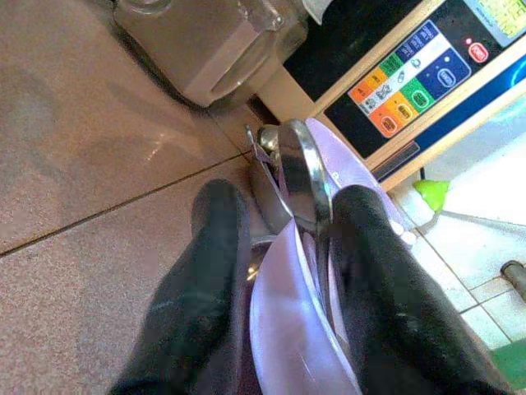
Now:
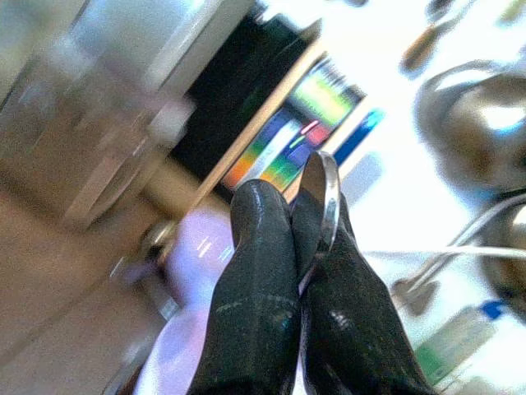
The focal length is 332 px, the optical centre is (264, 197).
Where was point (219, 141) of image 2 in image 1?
[348, 52]
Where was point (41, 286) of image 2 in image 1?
[162, 149]
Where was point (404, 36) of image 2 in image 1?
out of view
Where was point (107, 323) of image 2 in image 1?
hidden
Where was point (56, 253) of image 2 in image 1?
[175, 126]
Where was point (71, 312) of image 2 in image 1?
[187, 182]
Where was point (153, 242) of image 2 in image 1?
[267, 140]
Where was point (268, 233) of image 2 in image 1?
on the gripper
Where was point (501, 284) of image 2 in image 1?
out of view
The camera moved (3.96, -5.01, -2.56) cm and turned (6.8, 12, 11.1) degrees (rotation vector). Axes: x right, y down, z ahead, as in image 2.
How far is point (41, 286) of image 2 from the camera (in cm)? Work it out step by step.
In image 1: (162, 149)
Lens distortion: small
Corrected for the turn = (162, 149) rotated by (-6.8, -12, -11.1) degrees = (76, 215)
Shift in y = 215 - 286 = -71 px
Pixels from centre = 215 - 197 = 18 px
Depth = (focal length * move down - pixels from centre * move ahead) / shift = (332 * (-5.01) - 18 * (-2.56)) / (-71) = (-1663.32 - (-46.08)) / (-71) = -1617.24 / (-71) = 22.8 cm
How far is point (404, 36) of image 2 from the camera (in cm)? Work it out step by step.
In image 1: out of view, so can't triangulate
Estimated depth: about 50.5 cm
